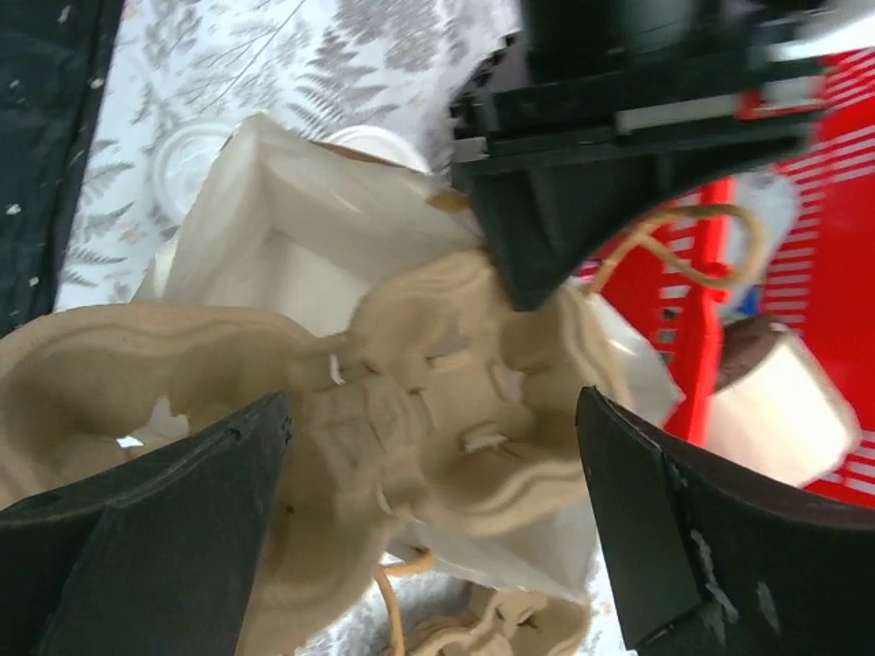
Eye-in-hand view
Measured left/right from the fingertips, the lid located at [183, 157] sits 20 cm to the left.
Only counting the approach direction, the lid located at [183, 157] is forward of the fingertip plane by 30 cm.
